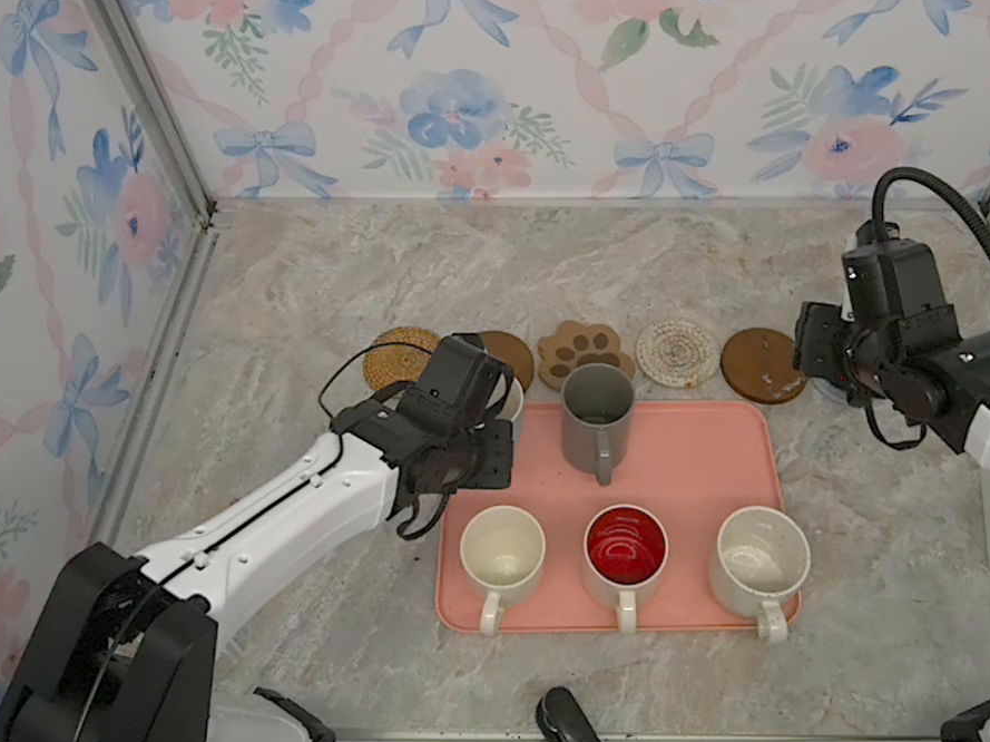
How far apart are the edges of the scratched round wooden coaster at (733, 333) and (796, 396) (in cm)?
11.2
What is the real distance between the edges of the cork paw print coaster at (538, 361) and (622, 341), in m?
0.110
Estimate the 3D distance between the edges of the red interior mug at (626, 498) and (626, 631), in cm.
12.4
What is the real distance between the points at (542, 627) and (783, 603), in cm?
24.1
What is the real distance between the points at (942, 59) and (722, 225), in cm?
35.6
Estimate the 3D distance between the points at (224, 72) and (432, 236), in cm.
34.7
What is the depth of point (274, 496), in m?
0.526
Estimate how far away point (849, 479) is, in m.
0.959
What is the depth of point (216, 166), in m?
1.212
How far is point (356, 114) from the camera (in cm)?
114.3
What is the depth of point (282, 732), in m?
0.632
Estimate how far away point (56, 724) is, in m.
0.435
